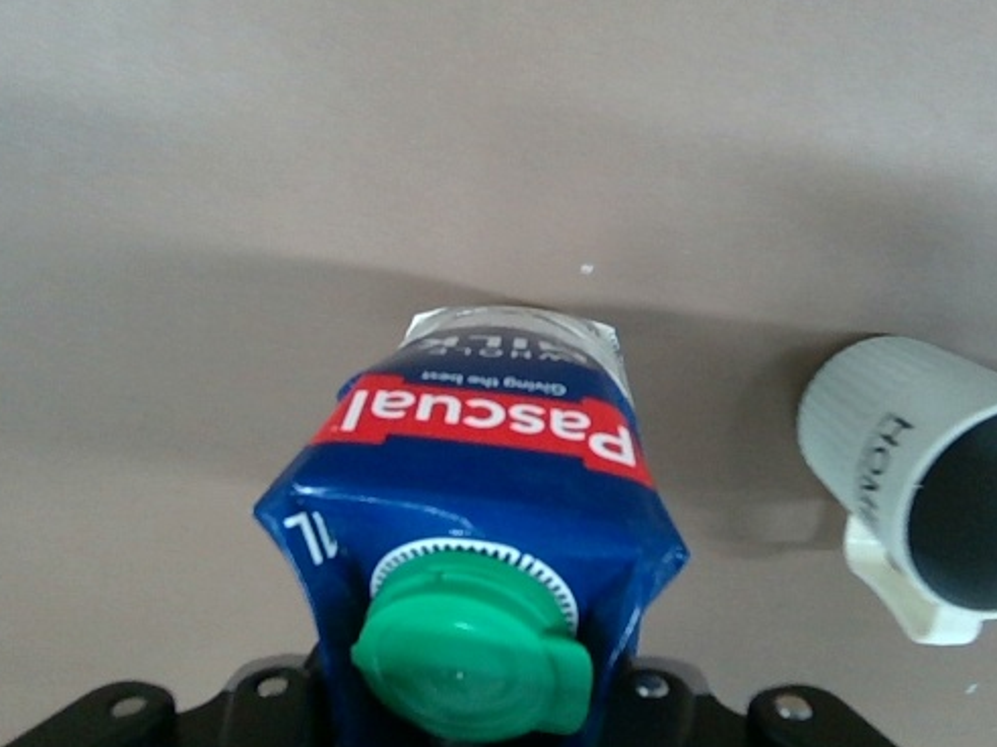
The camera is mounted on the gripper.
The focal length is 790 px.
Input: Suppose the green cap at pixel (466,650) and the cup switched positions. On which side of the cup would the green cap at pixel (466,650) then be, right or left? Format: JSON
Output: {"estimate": "right"}
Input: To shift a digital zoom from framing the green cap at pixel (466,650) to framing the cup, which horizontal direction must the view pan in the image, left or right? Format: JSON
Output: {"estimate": "right"}
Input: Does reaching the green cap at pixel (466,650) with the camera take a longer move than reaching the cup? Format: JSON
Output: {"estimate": "no"}
